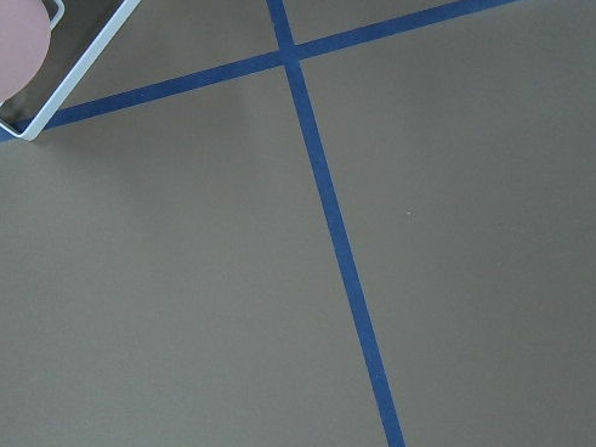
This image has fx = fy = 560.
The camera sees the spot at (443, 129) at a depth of 35 cm.
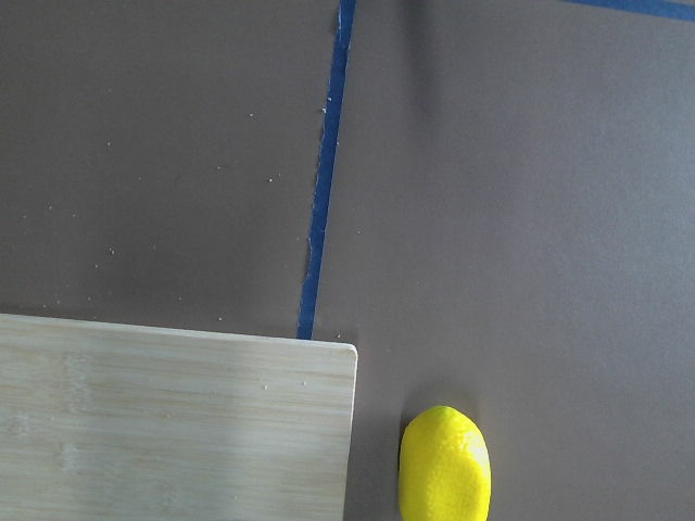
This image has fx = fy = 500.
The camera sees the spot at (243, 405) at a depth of 32 cm.
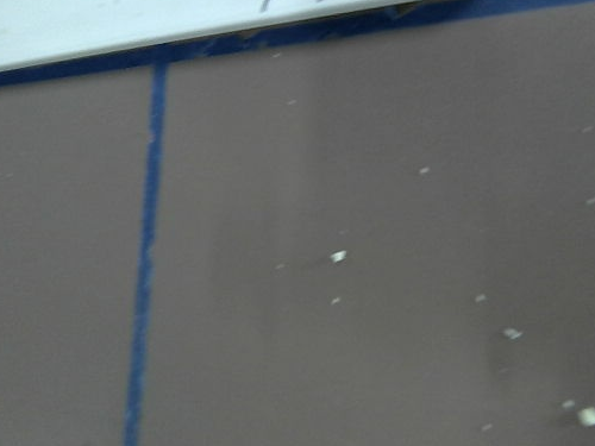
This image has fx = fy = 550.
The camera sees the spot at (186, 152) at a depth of 29 cm.
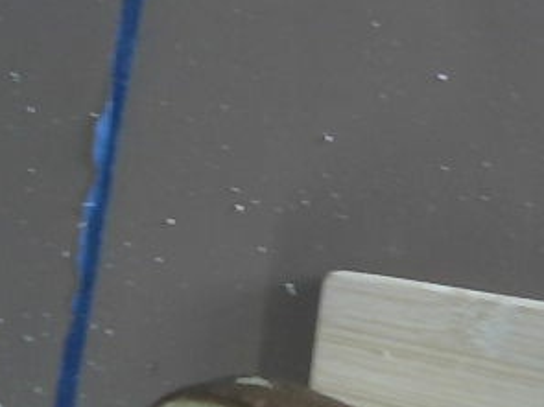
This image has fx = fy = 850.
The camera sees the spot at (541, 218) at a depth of 26 cm.
